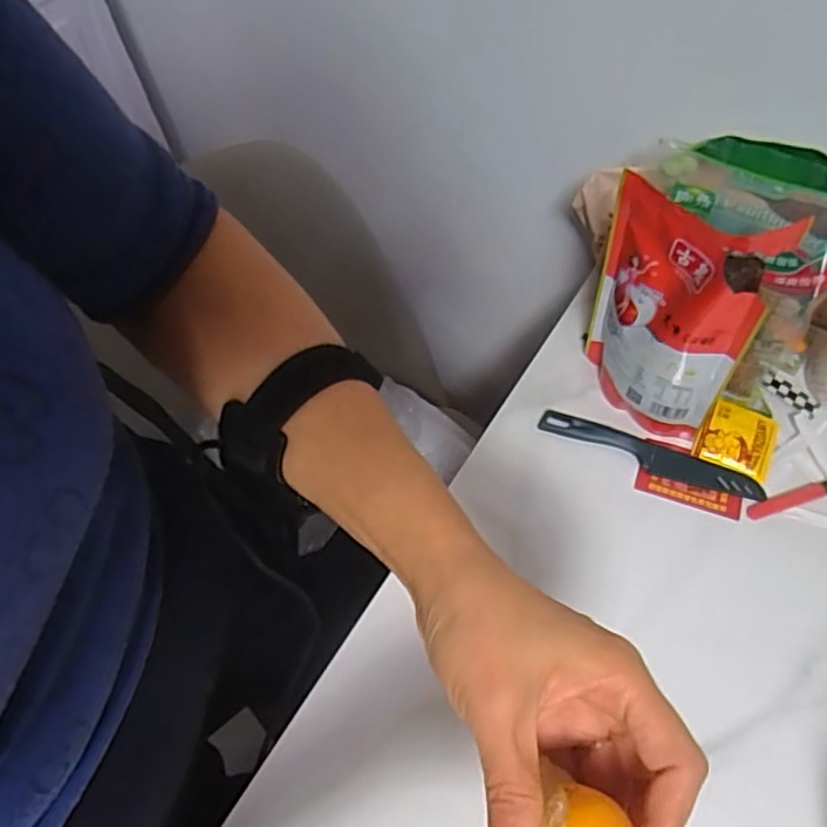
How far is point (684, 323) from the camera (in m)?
0.50
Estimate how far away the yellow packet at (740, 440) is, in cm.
59.3
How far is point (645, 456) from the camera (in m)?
0.58
